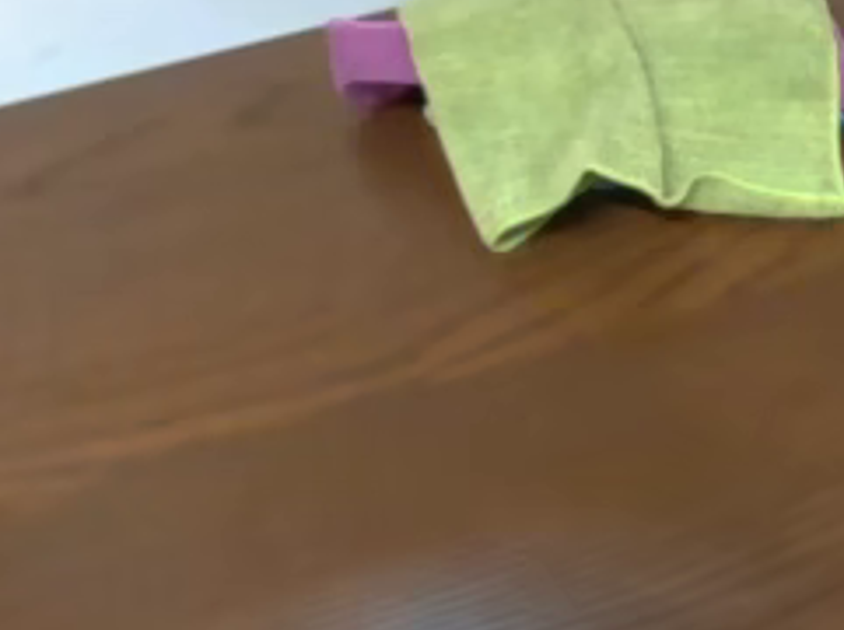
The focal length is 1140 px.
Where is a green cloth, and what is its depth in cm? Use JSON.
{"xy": [621, 33], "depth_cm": 58.8}
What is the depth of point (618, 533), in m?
0.44
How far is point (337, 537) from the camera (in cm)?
45.6
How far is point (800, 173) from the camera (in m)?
0.57
